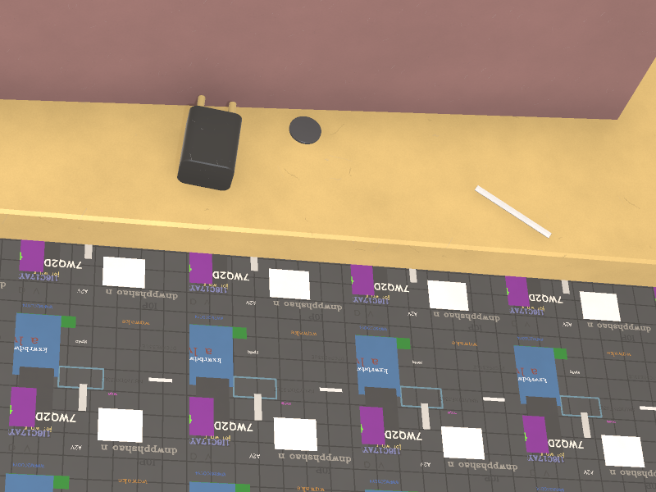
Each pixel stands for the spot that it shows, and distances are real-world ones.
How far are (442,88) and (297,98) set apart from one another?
90mm

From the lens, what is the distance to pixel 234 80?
0.96 metres

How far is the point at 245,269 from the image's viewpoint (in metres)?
1.79

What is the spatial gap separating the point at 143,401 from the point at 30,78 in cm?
78.5

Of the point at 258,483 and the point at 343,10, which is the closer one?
the point at 343,10

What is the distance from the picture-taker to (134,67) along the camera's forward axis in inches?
36.80

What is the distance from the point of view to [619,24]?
3.134ft

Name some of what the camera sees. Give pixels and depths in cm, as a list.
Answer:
- plug [210,147]: 92.9 cm

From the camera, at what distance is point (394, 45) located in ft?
3.10

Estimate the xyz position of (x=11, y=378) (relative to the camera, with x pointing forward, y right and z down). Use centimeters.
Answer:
(165.3, -32.8, 13.7)

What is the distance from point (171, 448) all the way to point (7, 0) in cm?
85.1

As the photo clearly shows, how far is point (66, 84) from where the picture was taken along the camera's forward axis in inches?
37.03

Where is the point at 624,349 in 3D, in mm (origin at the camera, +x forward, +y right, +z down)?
(1839, 341, 119)

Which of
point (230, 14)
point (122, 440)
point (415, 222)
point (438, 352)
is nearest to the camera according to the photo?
point (230, 14)

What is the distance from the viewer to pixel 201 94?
3.165 feet

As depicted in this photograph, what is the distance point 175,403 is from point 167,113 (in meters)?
0.76

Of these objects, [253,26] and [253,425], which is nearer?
[253,26]

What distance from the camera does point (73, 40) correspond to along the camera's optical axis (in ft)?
2.98
